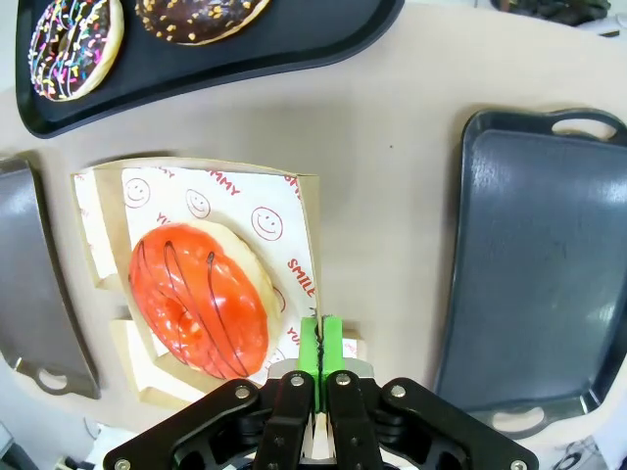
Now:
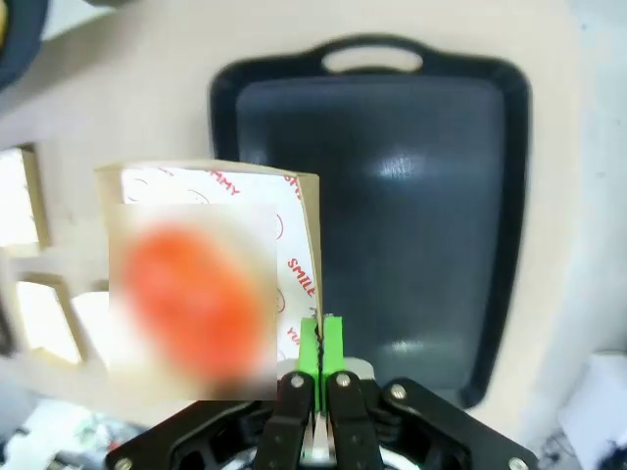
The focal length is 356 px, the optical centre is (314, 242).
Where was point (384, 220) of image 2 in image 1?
[571, 262]
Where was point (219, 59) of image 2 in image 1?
[457, 97]
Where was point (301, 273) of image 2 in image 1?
moved
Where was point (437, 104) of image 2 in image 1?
[616, 168]
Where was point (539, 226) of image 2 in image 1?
out of view
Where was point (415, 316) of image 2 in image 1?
[573, 339]
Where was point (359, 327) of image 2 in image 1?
[532, 351]
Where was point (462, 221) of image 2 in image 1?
[617, 262]
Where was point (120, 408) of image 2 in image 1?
hidden
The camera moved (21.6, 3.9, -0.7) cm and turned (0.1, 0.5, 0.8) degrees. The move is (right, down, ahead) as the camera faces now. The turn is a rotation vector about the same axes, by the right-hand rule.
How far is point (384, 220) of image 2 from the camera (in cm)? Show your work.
Match in image 1: (571, 262)
Lens distortion: too large to triangulate
Estimated depth ≈ 33.0 cm
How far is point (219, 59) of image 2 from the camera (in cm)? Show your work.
Match in image 1: (457, 97)
Lens distortion: too large to triangulate
Estimated depth ≈ 29.8 cm
